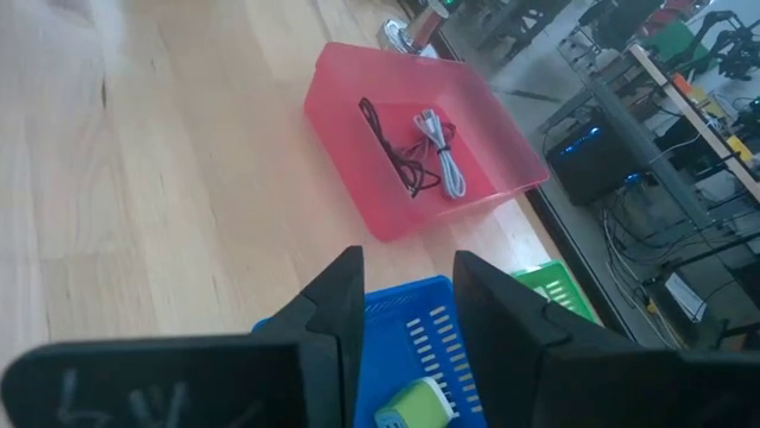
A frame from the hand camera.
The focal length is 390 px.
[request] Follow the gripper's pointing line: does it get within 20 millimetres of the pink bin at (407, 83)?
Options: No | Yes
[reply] No
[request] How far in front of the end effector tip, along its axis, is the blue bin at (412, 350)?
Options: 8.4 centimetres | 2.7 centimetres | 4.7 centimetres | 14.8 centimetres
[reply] 14.8 centimetres
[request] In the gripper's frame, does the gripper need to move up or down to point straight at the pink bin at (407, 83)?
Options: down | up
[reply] up
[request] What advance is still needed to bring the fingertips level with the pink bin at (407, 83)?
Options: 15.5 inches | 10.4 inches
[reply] 15.5 inches
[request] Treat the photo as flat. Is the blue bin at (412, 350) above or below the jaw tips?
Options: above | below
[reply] below
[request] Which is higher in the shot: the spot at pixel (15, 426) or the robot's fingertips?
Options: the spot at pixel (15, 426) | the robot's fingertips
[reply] the robot's fingertips
